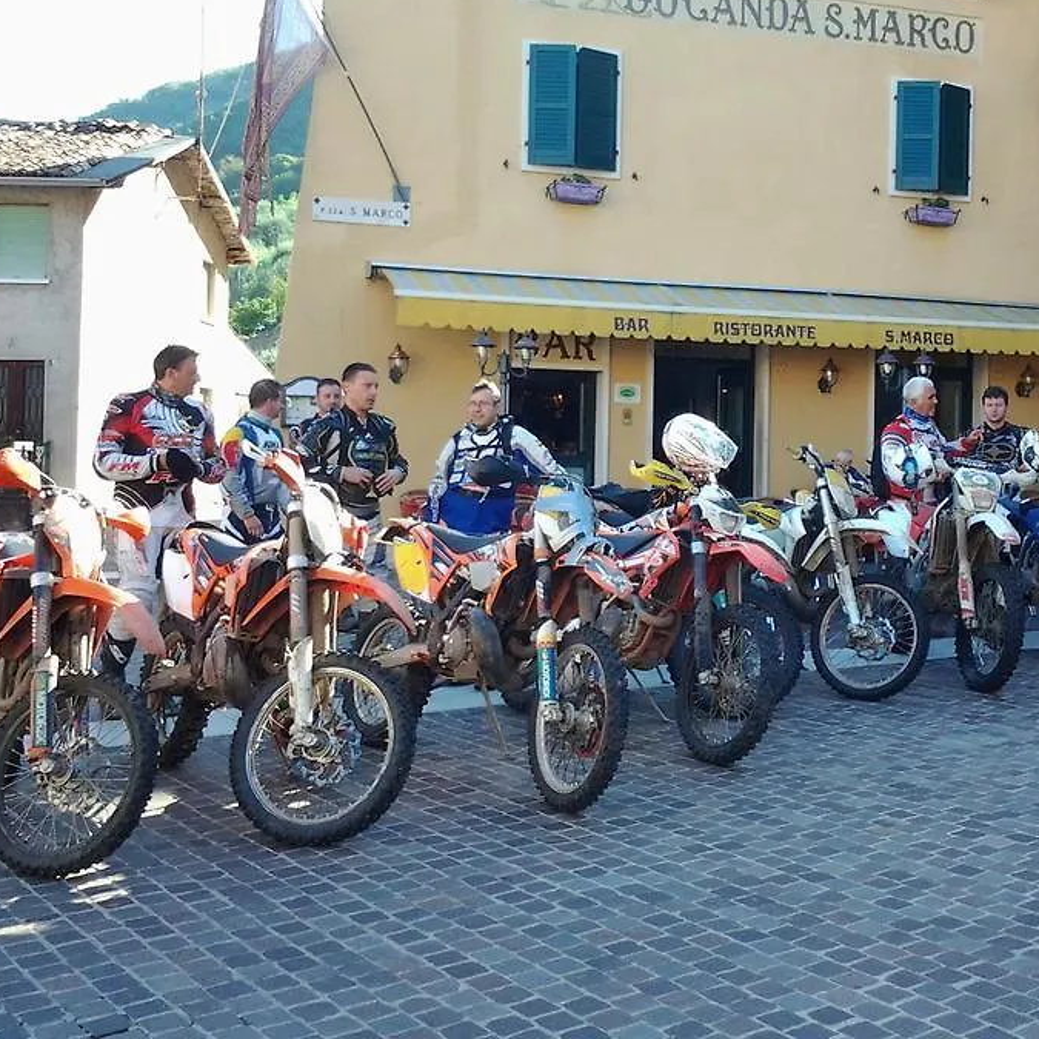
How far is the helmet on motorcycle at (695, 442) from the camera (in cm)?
574.6
